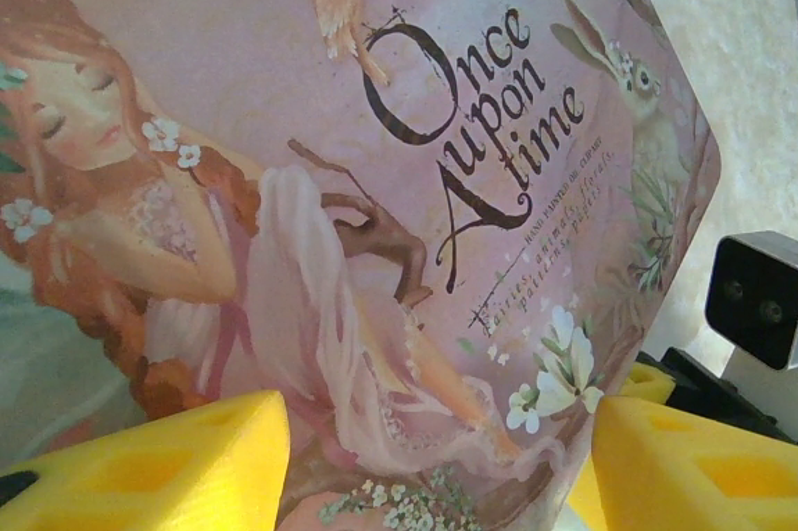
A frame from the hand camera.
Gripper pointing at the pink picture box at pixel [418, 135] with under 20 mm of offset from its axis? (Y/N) N
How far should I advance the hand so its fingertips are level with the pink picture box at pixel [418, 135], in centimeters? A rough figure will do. 5 cm
